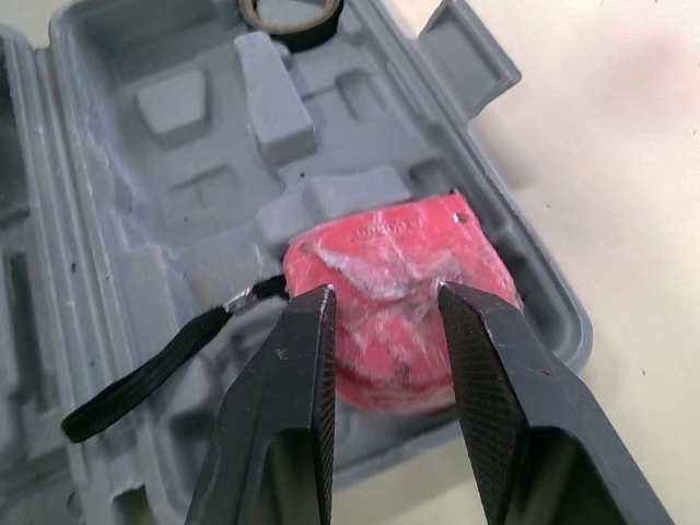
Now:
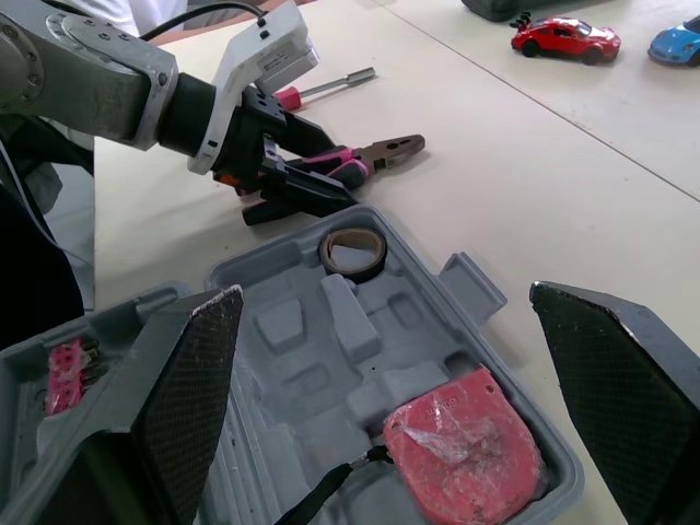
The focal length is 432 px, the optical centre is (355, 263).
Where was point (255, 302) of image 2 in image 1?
[139, 72]
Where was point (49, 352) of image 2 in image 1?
out of view
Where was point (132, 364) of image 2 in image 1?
on the gripper
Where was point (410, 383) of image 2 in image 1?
[352, 196]
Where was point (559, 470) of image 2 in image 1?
[553, 330]
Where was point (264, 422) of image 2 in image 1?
[130, 242]
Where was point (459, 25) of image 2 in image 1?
out of view
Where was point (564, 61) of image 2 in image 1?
out of view
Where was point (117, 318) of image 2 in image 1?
out of view
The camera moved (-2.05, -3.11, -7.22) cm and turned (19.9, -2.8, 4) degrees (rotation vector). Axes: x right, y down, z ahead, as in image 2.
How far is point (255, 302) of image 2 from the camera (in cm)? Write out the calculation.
Same point in image 1: (139, 72)
Lens distortion: small
With the camera's turn undone = (139, 72) rotated by (-19.9, 2.8, -4) degrees = (174, 248)
Shift in x = 174 - 255 = -81 px
Pixels from centre = 174 - 355 = -181 px
Depth = (focal length * move right - pixels from centre * move ahead) / shift = (432 * (-2.05) - (-181) * (-7.22)) / (-81) = (-885.6 - 1306.82) / (-81) = -2192.42 / (-81) = 27.1 cm
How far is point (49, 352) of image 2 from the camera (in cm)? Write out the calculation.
Same point in image 1: out of view, so can't triangulate
Estimated depth ~ 24.8 cm
